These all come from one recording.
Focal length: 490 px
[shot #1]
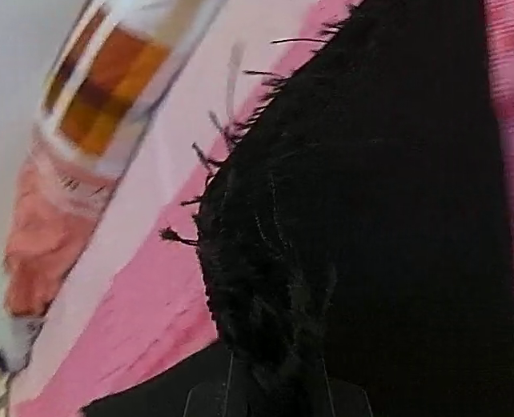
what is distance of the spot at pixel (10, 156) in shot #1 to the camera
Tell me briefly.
78.4 centimeters from the camera.
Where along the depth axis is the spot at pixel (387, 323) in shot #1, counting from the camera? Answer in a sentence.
I'd say 14.0 centimeters.
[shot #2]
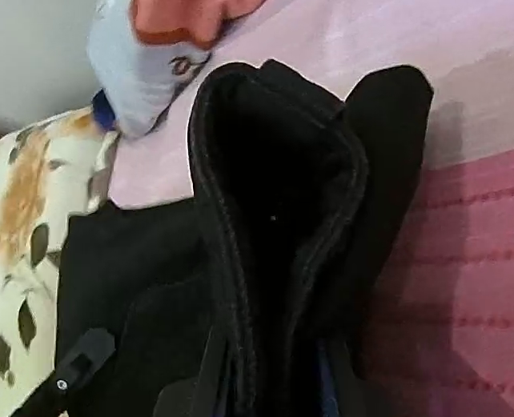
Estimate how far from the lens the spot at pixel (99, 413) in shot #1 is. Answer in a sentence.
I'd say 44.5 centimeters.
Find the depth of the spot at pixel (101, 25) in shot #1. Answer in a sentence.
The depth is 57.4 centimeters.
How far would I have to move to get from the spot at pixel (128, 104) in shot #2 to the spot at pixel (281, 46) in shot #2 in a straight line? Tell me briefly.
Best guess: 21.0 centimeters.
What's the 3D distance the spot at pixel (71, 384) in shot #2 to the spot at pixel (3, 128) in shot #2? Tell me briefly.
Around 92.7 centimeters.
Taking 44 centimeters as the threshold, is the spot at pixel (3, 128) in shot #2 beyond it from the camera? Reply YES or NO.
YES.
